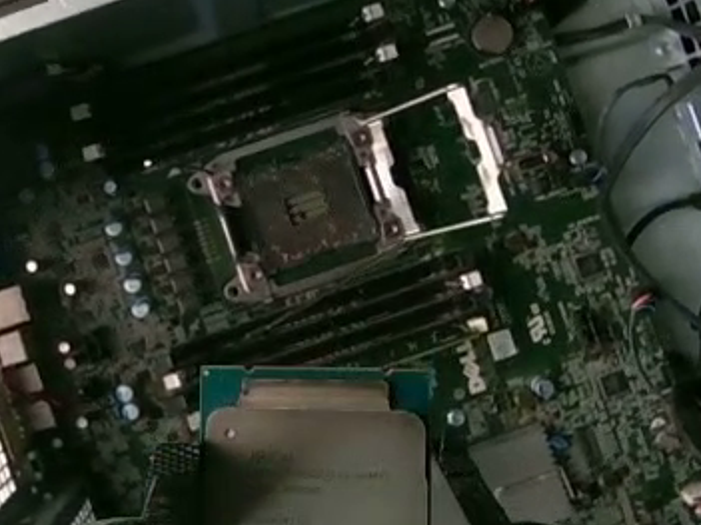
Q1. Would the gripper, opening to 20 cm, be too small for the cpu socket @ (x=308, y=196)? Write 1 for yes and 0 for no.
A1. 0

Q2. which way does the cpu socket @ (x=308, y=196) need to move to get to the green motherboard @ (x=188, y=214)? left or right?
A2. left

